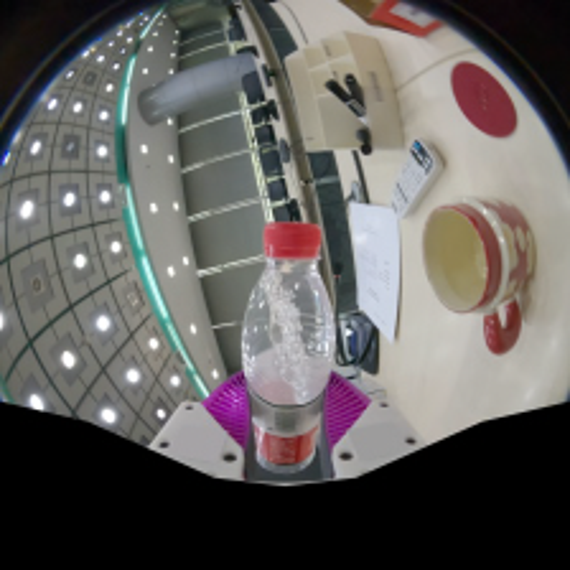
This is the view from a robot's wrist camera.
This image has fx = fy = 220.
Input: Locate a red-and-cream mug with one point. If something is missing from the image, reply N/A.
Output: [474, 255]
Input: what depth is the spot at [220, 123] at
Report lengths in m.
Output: approx. 4.25 m
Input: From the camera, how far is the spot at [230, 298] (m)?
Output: approx. 5.10 m
